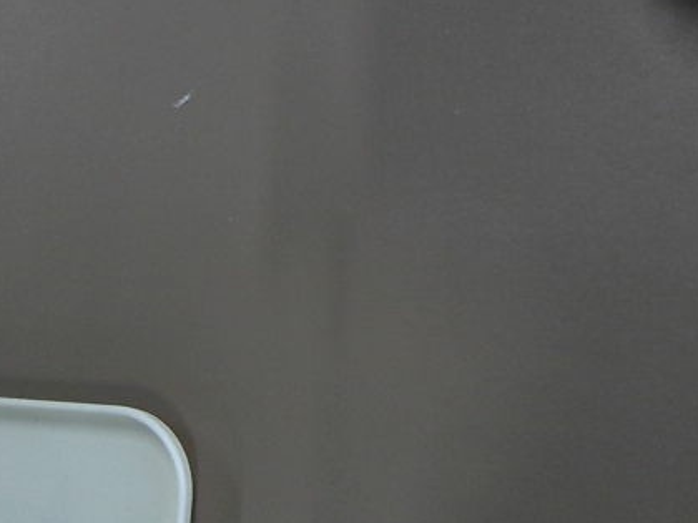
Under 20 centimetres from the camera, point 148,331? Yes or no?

no

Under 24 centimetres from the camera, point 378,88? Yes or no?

no

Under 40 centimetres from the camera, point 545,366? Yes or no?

yes

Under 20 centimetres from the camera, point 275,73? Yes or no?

no

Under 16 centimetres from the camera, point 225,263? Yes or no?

no

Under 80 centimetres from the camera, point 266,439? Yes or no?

yes

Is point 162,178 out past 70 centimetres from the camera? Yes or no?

no

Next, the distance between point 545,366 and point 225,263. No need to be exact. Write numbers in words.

fourteen centimetres

